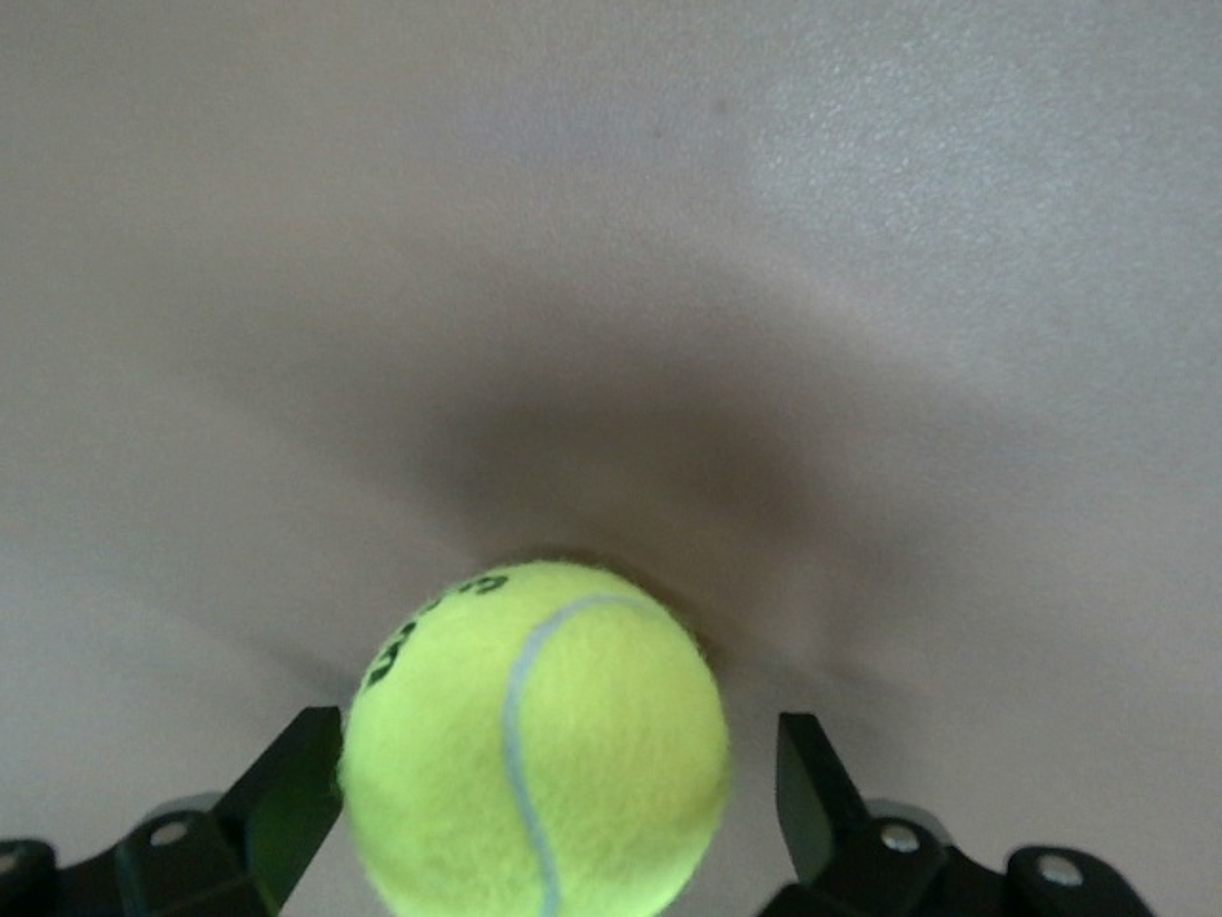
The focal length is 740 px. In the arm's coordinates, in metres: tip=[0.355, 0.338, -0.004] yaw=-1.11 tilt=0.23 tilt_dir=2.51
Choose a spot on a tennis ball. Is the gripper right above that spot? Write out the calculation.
Tennis ball: at (539, 736)
Where the gripper would land: (575, 712)
Offset right in the image ≈ 0.010 m (as if seen from straight overhead; perspective puts the point's pixel left of the landing spot)
Offset up in the image ≈ 0.031 m (as if seen from straight overhead; perspective puts the point's pixel below the landing spot)
Image right, in the arm's axes = (cos(yaw), sin(yaw)) = (cos(-1.11), sin(-1.11)) = (0.445, -0.896)
Image up, in the arm's axes = (-sin(yaw), cos(yaw)) = (0.896, 0.445)
Move = offset right * image right + offset up * image up = 0.010 * (0.445, -0.896) + 0.031 * (0.896, 0.445) = (0.032, 0.005) m
New position = tip + move = (0.355, 0.338) + (0.032, 0.005) = (0.387, 0.343) m
Length of the move = sqrt(0.032^2 + 0.005^2) = 0.032 m
Lined up (within 0.02 m)? 0.032 >= 0.02, so no
